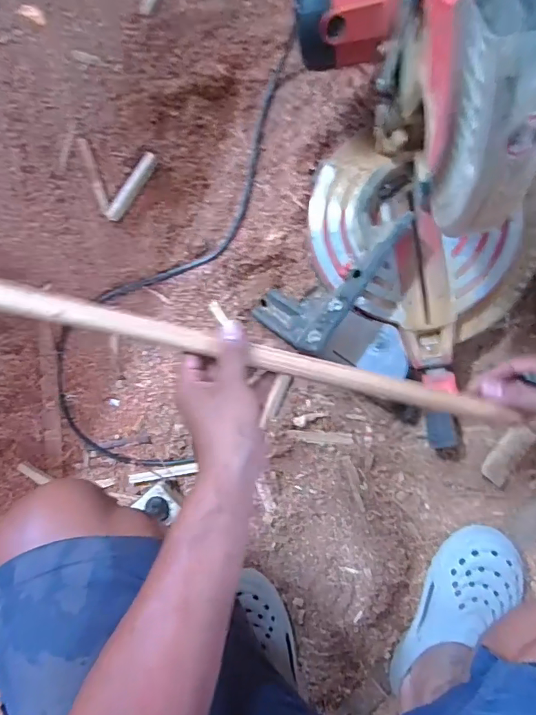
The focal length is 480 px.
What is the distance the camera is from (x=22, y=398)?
734 millimetres

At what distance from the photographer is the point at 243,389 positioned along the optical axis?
415 mm

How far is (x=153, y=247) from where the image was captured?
0.737 meters

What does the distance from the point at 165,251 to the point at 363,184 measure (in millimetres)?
298

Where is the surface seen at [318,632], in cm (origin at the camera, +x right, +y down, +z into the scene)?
(7.6, 42.6, 69.6)

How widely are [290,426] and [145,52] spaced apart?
588mm

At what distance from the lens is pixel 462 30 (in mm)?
342

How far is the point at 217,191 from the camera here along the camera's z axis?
2.404 ft

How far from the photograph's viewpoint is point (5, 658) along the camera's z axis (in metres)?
0.369

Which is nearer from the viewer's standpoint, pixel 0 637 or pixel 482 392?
pixel 0 637

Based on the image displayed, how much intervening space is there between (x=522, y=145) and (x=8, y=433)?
758 mm

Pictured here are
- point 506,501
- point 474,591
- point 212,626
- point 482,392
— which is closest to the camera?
point 212,626

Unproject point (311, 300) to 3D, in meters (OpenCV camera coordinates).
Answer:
(0.061, -0.077, 0.698)

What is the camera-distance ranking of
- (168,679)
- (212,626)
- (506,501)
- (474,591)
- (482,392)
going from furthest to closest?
(506,501) → (474,591) → (482,392) → (212,626) → (168,679)

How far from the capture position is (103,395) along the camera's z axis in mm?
735

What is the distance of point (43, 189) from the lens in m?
0.745

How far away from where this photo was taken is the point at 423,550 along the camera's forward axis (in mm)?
686

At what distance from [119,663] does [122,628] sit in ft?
0.083

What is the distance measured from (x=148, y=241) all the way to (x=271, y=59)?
12.24 inches

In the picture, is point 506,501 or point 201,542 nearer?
point 201,542

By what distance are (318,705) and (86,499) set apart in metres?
0.540

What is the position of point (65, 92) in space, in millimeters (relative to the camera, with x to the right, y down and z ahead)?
(-305, -391, 755)

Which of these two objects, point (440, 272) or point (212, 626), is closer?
point (212, 626)
